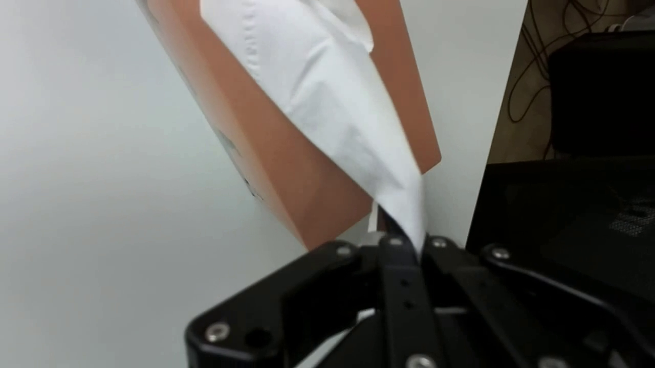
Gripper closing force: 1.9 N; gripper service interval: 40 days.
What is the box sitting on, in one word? Table
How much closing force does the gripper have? The gripper's closing force is 1.9 N.
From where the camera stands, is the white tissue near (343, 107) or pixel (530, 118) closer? white tissue near (343, 107)
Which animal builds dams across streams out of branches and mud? The beaver
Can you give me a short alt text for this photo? A black robotic gripper pulls a white tissue from an orange-brown box on a pale surface.
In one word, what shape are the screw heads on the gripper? Round
